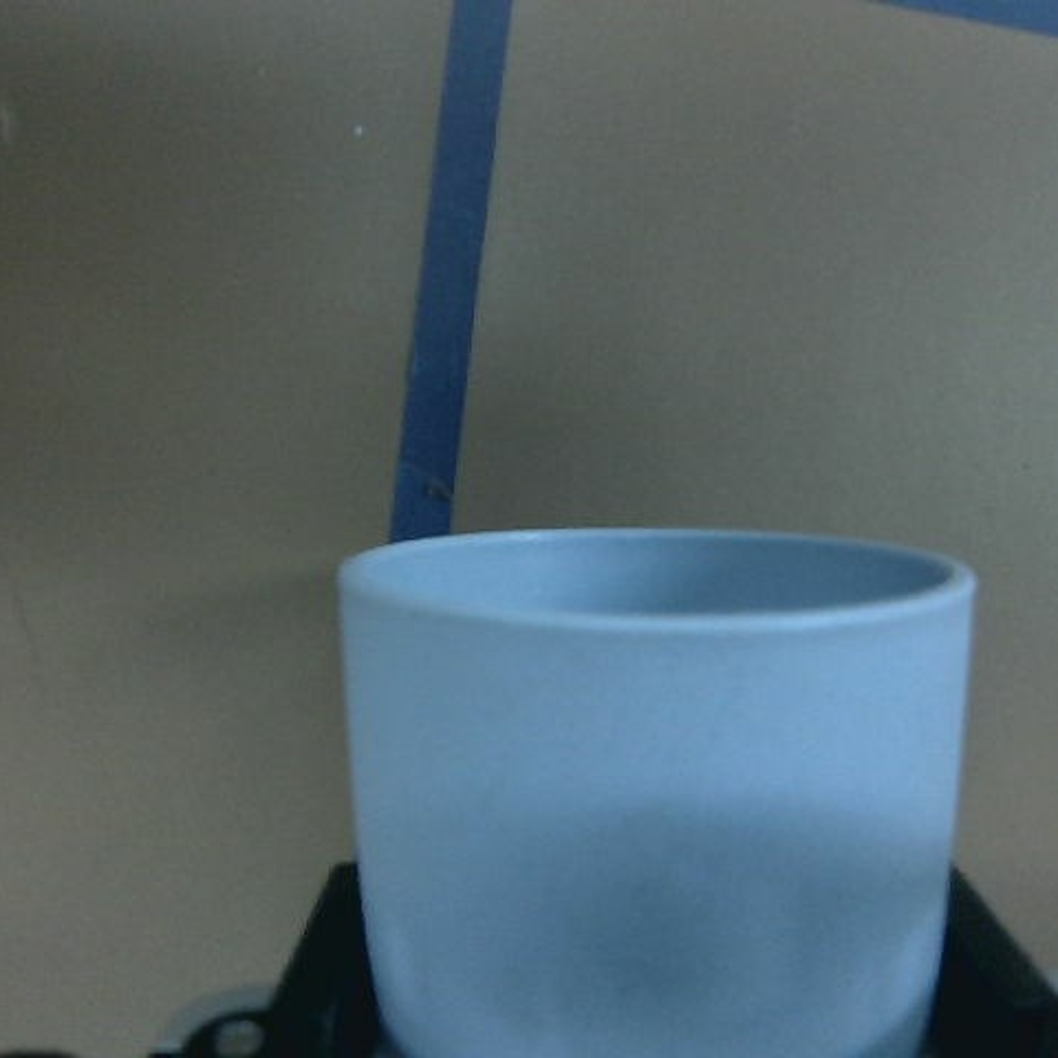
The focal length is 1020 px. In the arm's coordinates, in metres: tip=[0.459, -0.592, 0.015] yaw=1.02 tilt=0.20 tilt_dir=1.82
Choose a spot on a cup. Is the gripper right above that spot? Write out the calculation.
Cup: at (655, 759)
Where the gripper would land: (636, 901)
Offset right in the image: about -0.008 m
Offset up in the image: about 0.033 m
Image right, in the arm's axes = (cos(yaw), sin(yaw)) = (cos(1.02), sin(1.02)) = (0.523, 0.852)
Image up, in the arm's axes = (-sin(yaw), cos(yaw)) = (-0.852, 0.523)
Move = offset right * image right + offset up * image up = -0.008 * (0.523, 0.852) + 0.033 * (-0.852, 0.523) = (-0.032, 0.010) m
Target = tip + move = (0.459, -0.592) + (-0.032, 0.010) = (0.427, -0.582) m
Distance to move = sqrt((-0.032)^2 + 0.010^2) = 0.034 m
Lined up (within 0.02 m)? 0.034 >= 0.02, so no
